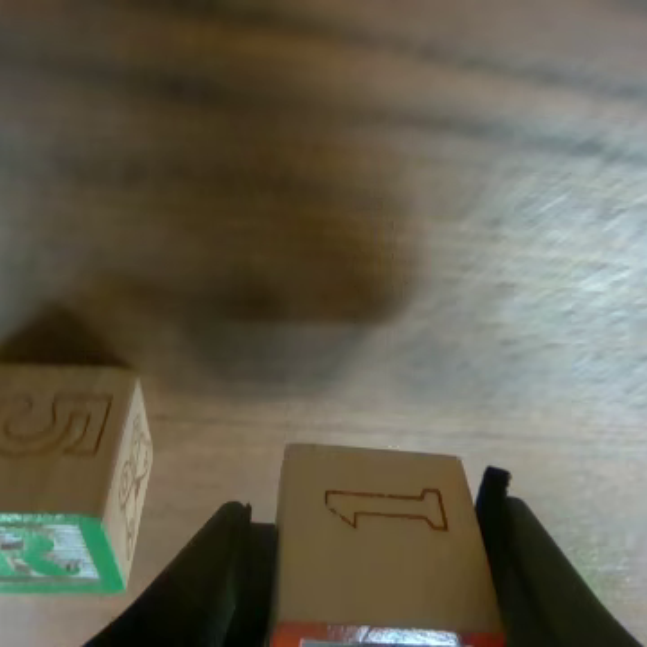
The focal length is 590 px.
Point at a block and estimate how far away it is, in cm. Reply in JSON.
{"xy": [20, 509], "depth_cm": 8.8}
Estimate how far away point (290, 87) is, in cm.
7.7
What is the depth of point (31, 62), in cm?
7.3
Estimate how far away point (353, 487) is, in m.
0.085
